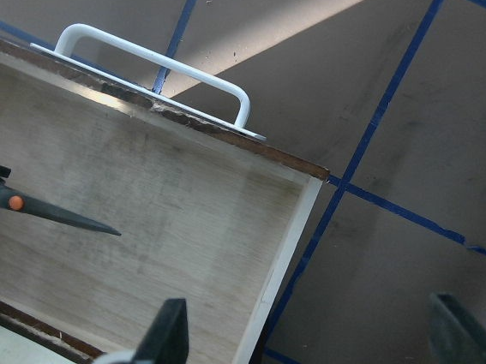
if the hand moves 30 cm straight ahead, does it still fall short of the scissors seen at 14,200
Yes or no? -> No
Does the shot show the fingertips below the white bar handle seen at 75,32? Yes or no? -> Yes.
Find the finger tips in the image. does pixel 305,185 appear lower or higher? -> In the image, pixel 305,185 appears higher than the finger tips.
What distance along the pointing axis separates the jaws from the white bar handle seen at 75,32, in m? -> 0.171 m along the approach axis.
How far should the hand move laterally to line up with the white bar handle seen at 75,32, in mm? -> Just about 174 mm left.
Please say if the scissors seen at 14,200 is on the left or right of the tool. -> Left.
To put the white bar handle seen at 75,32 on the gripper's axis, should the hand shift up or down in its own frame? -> It's up in the gripper's frame.
